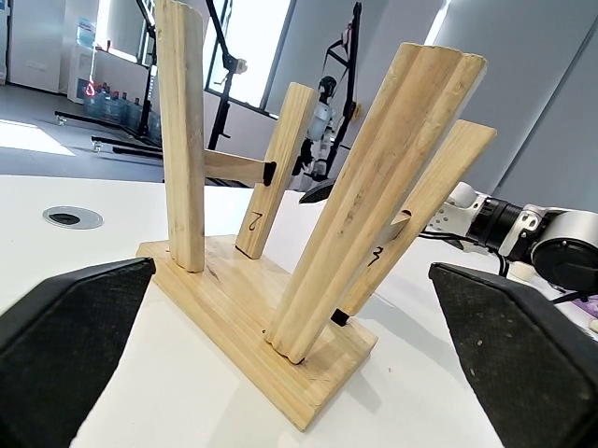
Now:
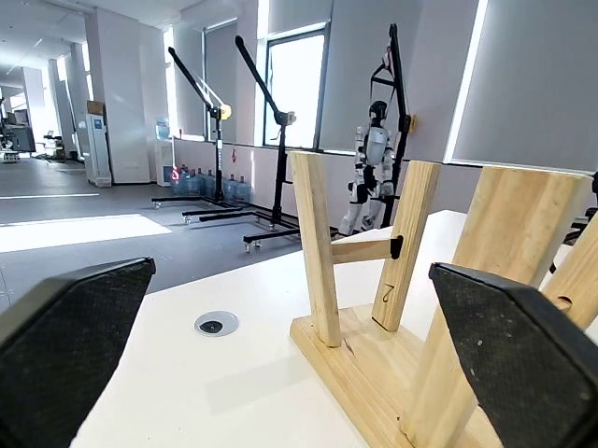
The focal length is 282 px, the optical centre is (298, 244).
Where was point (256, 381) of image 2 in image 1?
hidden
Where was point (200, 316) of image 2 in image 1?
[53, 207]
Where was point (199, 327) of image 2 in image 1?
[49, 216]
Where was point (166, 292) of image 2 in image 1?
[20, 178]
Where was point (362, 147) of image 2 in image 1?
hidden
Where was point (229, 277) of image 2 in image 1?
[108, 184]
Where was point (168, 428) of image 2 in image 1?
out of view
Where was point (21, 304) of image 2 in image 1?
on the gripper
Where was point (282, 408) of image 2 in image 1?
hidden
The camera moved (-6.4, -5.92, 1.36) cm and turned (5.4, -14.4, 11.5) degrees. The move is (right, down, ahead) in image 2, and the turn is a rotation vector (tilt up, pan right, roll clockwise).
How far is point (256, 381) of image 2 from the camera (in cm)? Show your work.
Same point in image 1: hidden, so can't triangulate
Depth by eye ~ 29.8 cm
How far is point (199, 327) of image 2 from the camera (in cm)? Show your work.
Same point in image 1: (49, 216)
Lens distortion: small
Corrected for the turn = (49, 216) rotated by (-5.4, 14.4, -11.5) degrees = (155, 281)
Disparity in y = 281 - 327 = -46 px
Pixels from centre = 281 - 244 = 37 px
Depth = (focal length * move down - pixels from centre * move ahead) / disparity = (282 * (-5.92) - 37 * 1.36) / (-46) = (-1669.44 - 50.32) / (-46) = -1719.76 / (-46) = 37.4 cm
